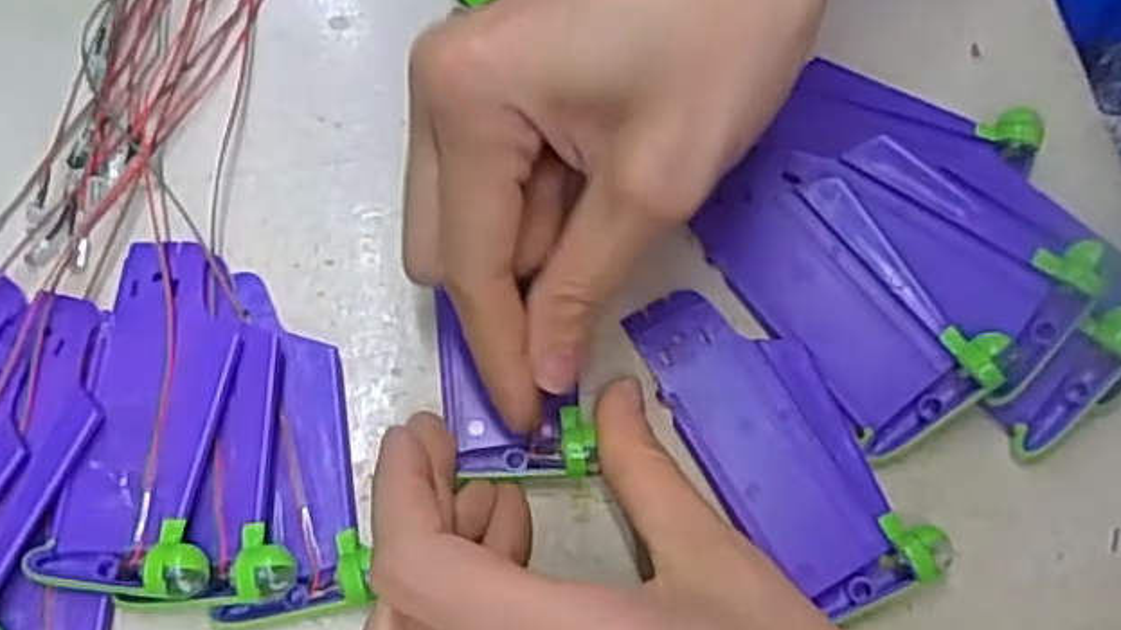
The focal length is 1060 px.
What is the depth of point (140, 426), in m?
0.25
